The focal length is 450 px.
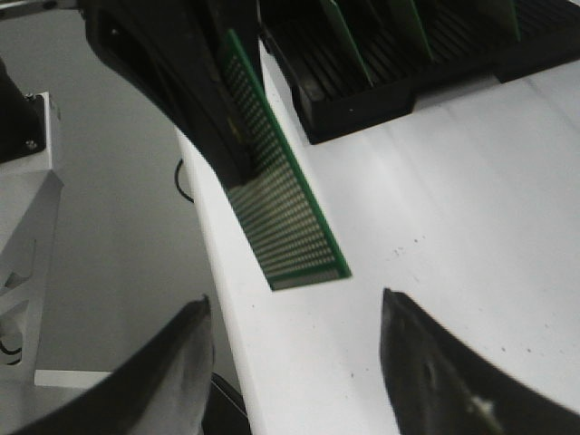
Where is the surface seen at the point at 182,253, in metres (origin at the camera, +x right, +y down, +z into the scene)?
(-0.284, 0.125, 1.211)

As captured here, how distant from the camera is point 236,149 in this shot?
0.478ft

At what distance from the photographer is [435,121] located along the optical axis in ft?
1.245

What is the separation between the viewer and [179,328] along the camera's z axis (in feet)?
0.313

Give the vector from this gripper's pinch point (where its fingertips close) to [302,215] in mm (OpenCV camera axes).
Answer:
(2, -29, 24)

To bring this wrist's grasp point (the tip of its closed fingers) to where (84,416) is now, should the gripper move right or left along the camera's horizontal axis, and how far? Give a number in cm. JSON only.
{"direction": "left", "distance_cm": 3.3}

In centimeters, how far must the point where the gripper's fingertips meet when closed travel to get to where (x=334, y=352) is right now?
17.2

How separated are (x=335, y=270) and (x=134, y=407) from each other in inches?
3.12

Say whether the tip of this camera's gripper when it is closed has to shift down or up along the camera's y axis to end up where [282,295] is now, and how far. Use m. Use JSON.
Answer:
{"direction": "down", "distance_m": 0.028}

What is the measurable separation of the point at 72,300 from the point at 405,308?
1238 mm

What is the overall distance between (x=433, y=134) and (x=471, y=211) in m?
0.080

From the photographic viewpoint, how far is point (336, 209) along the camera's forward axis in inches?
13.35

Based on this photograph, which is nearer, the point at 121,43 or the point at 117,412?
the point at 117,412

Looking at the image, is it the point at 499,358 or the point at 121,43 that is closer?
the point at 121,43

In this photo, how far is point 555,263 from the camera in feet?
0.969

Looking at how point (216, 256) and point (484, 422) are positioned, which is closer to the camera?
point (484, 422)

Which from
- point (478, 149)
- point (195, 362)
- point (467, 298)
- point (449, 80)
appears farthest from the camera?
point (449, 80)

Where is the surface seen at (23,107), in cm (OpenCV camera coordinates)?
(-24.0, -9.1, 40.9)

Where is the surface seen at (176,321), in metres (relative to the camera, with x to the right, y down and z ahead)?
(-0.025, 0.025, 0.099)

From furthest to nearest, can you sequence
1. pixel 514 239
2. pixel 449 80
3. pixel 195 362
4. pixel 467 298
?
pixel 449 80 → pixel 514 239 → pixel 467 298 → pixel 195 362

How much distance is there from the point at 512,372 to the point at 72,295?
3.797 ft

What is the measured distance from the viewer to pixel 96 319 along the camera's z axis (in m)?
1.129

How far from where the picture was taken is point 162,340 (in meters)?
0.091

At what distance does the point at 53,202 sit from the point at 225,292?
215 mm

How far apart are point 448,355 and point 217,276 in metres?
0.252

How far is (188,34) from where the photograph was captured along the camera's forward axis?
0.133 m

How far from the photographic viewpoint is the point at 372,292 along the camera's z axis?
11.68 inches
